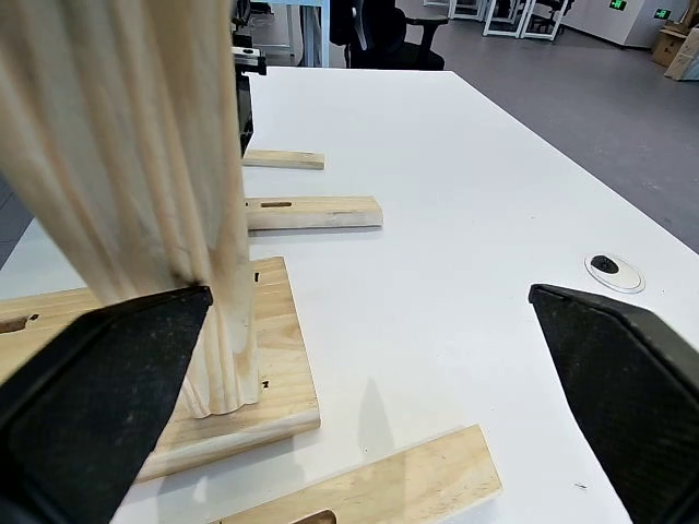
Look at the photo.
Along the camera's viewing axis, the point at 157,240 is 3.8 in out.
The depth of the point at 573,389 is 3.0 in.
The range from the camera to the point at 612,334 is 2.6 in.
